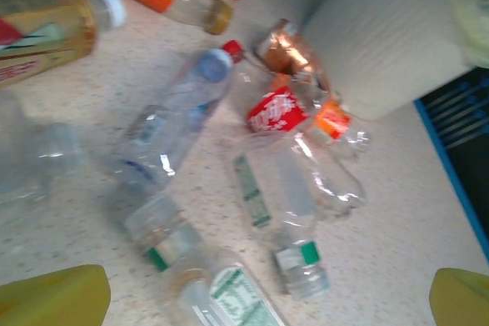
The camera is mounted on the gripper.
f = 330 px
> To tow the orange label at <333, 121> closer to the centre of the photo, which side of it should the rope be tied to, right or left?
[A] right [B] left
B
> Would the orange label at <333, 121> be left of centre in a horizontally flipped copy of this image?
[A] yes [B] no
A
> If the camera may only move in a straight line, which of the green label at <233, 290> or the orange label at <333, 121> is the longer trip to bump?
[A] the orange label [B] the green label
A
